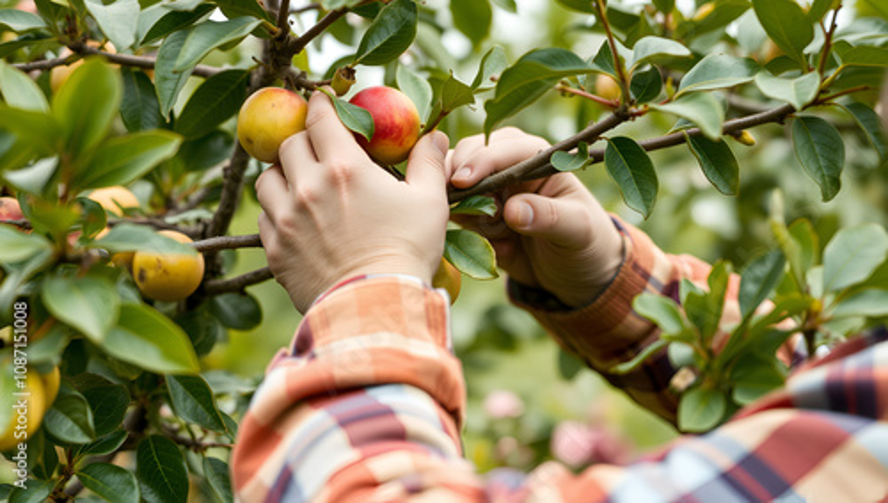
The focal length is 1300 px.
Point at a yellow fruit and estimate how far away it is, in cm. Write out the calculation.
Location: (270, 121)
Endpoints: (245, 150), (293, 93)
Size in the image = √((293 − 245)² + (150 − 93)²) = 75 px
Physical size ≈ 3.8 cm
Depth = focal length × physical size ÷ size in the image = 1300 × 3.8 ÷ 75 = 65.9 cm
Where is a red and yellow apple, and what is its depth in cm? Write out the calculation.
Location: (389, 123)
Endpoints: (379, 86), (396, 162)
Size in the image = √((396 − 379)² + (162 − 86)²) = 78 px
Physical size ≈ 4.1 cm
Depth = focal length × physical size ÷ size in the image = 1300 × 4.1 ÷ 78 = 68.3 cm
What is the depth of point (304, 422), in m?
0.57
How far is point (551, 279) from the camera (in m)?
0.84
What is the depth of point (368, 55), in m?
0.68
